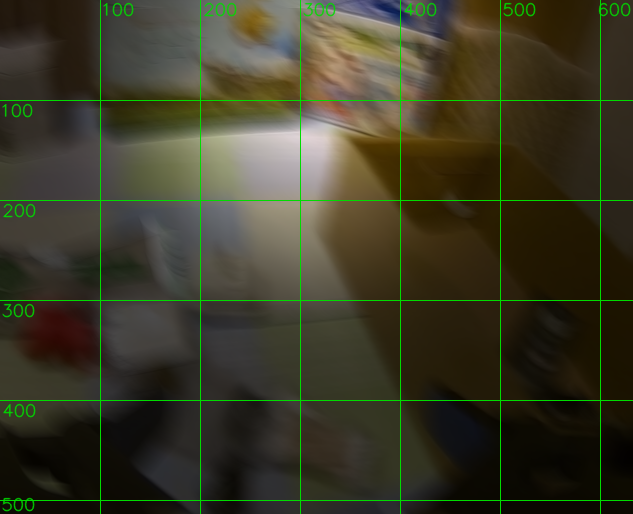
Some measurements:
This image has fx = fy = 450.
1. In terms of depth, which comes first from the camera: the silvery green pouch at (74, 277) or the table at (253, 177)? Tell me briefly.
The closer one is the silvery green pouch.
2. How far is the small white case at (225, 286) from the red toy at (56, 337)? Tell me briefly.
Close to 0.150 m.
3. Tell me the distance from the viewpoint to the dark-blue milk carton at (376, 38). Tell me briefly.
It's roughly 0.583 m from the lens.
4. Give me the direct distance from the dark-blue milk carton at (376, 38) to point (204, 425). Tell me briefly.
I get 0.543 m.
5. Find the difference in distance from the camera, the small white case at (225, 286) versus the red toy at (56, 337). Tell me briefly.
Around 0.072 m deeper.
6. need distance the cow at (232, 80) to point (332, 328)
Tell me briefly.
~0.374 m
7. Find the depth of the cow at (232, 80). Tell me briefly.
0.573 m or so.
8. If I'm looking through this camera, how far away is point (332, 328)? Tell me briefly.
0.401 m.
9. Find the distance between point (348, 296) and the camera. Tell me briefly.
It's roughly 0.432 m from the lens.
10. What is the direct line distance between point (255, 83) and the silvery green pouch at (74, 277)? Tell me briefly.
Approximately 0.378 m.
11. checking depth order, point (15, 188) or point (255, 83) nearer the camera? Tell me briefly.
point (15, 188)
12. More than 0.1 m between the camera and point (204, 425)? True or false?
True
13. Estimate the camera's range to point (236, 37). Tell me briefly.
Approximately 0.531 m.
